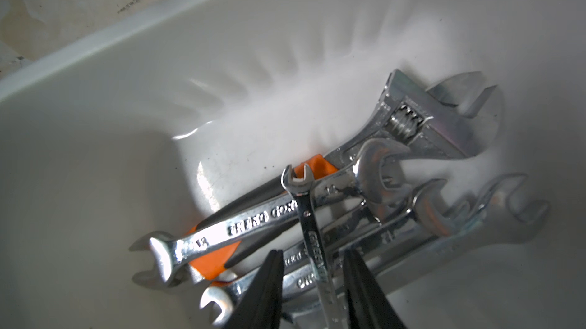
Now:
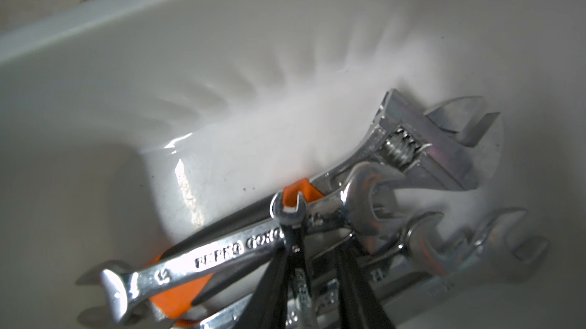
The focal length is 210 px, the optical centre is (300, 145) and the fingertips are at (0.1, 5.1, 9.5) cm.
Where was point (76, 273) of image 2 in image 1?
[127, 240]
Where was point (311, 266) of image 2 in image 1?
[326, 232]
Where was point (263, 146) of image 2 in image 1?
[279, 128]
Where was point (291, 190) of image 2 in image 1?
[306, 164]
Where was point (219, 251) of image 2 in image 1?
[248, 220]
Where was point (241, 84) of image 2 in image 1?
[258, 74]
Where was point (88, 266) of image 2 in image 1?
[136, 235]
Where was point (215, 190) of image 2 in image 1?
[240, 169]
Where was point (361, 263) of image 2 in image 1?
[372, 229]
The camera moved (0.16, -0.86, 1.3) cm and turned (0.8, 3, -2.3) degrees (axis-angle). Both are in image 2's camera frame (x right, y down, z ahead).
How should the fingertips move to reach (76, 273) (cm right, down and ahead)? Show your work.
Same point in image 1: (127, 240)
Lens distortion: small
With the camera's turn undone = (127, 240) rotated by (-0.8, -3, 2.3) degrees = (102, 241)
Shift in y = 241 - 273 = -32 px
Pixels from centre = 241 - 145 = 96 px
Depth = (focal length × move down - pixels from centre × move ahead) / shift = (210 × (-0.86) - 96 × 1.3) / (-32) = (-180.6 - 124.8) / (-32) = -305.4 / (-32) = 9.5 cm
Right of the camera ≈ -10.2 cm
Down from the camera ≈ 5.5 cm
Offset = (right, down, depth) - fingertips = (-10.2, 5.5, 9.5) - (0.1, 5.1, 9.5) = (-10.3, 0.4, 0.0) cm
Between the fingers? no
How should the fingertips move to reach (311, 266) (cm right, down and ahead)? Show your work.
Same point in image 1: (326, 232)
Lens distortion: small
With the camera's turn undone = (326, 232) rotated by (-0.8, -3, 2.3) degrees = (311, 236)
Shift in y = 236 - 266 = -30 px
Pixels from centre = 236 - 145 = 91 px
Depth = (focal length × move down - pixels from centre × move ahead) / shift = (210 × (-0.86) - 91 × 1.3) / (-30) = (-180.6 - 118.3) / (-30) = -298.9 / (-30) = 10.0 cm
Right of the camera ≈ 0.5 cm
Down from the camera ≈ 5.4 cm
Offset = (right, down, depth) - fingertips = (0.5, 5.4, 10.0) - (0.1, 5.1, 9.5) = (0.4, 0.3, 0.5) cm
Between the fingers? yes
